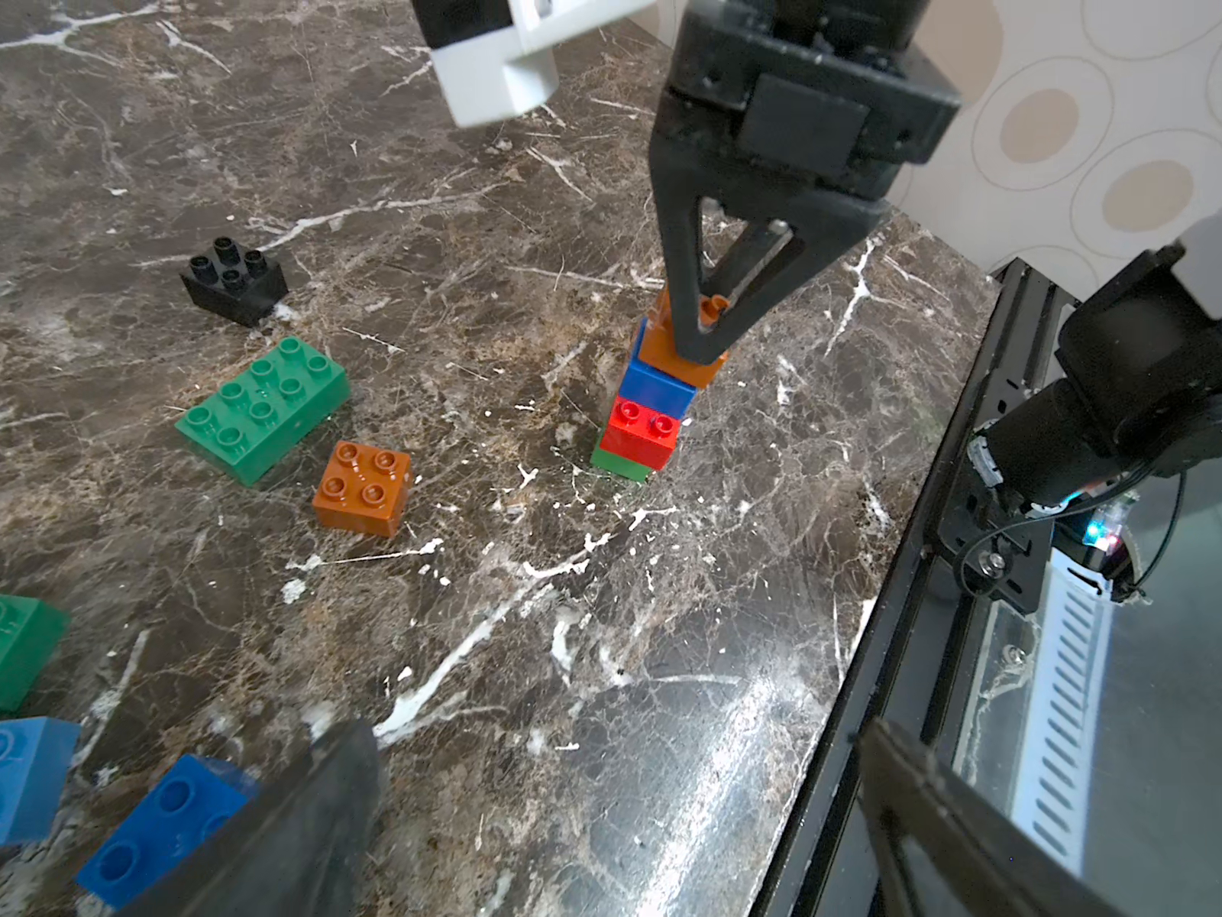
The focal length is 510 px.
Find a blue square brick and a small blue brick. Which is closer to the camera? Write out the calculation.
Blue square brick: pixel (648, 387), depth: about 22.9 cm
Small blue brick: pixel (205, 788), depth: about 14.9 cm
Compare the depths: 14.9 < 22.9
Closer to the camera: small blue brick
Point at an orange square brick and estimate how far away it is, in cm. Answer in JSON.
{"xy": [368, 475], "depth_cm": 22.9}
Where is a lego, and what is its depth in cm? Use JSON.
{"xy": [292, 390], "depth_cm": 23.8}
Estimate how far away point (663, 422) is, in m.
0.235
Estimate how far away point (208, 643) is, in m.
0.200
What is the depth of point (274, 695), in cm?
19.7
